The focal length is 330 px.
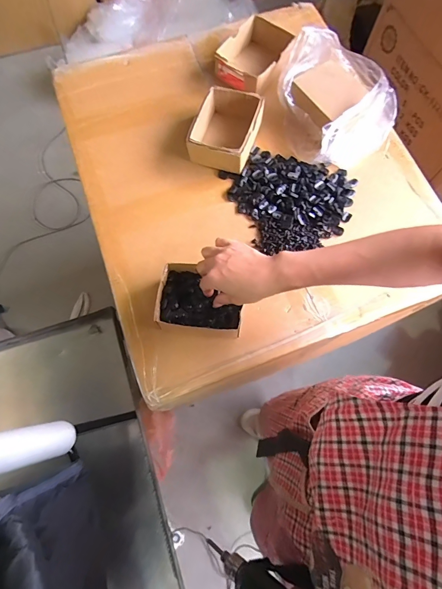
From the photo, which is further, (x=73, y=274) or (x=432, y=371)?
(x=73, y=274)

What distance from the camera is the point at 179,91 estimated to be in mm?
669

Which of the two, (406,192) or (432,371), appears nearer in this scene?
(406,192)

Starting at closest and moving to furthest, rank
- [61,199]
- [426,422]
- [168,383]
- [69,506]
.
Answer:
[426,422] → [69,506] → [168,383] → [61,199]

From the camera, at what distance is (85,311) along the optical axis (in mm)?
1408

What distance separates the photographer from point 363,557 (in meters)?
0.249

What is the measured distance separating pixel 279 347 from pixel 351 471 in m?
0.251

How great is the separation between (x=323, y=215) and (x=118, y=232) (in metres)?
0.358

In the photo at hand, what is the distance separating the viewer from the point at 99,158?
616 millimetres

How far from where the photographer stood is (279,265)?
40.6 cm

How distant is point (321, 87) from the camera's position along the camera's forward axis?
610 millimetres

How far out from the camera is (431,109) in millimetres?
1232

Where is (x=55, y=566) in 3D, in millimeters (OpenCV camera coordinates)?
(-143, 235, 287)

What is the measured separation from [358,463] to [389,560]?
0.066 m

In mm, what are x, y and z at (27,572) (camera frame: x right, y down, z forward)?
(-137, 198, 236)

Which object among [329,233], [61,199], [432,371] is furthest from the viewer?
[61,199]

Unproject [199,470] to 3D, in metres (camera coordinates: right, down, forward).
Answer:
(-0.079, 0.638, 1.204)

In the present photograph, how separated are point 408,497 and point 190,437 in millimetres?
1109

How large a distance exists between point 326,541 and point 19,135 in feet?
6.482

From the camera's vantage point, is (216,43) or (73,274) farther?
(73,274)

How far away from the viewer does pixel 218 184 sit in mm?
613

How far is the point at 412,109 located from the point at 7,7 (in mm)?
1872

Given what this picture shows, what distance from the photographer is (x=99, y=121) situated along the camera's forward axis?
631 mm
